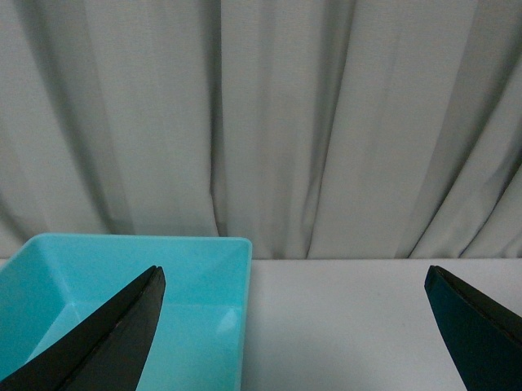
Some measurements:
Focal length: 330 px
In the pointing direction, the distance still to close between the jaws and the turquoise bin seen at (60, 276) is 21 cm.
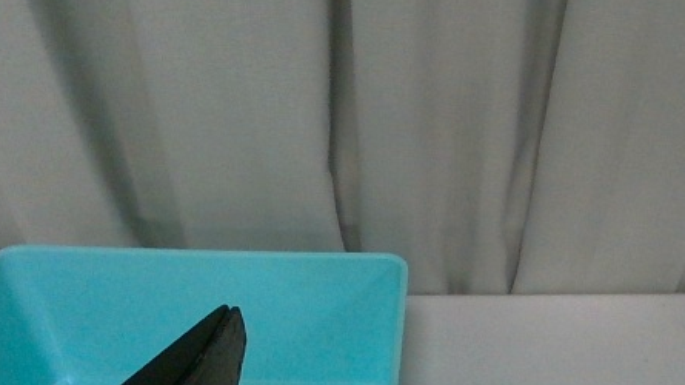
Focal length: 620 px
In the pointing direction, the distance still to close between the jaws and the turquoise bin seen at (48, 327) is 21 cm.
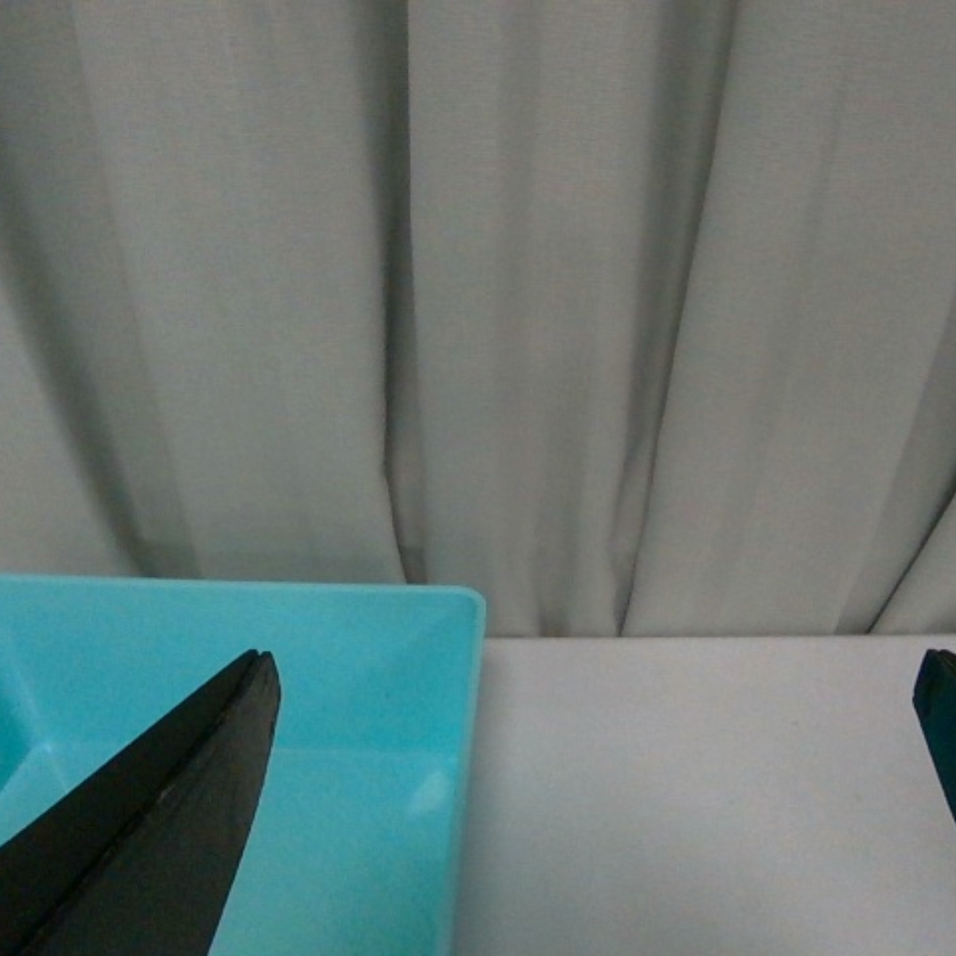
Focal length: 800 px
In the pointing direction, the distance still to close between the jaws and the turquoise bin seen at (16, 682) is 21 cm.
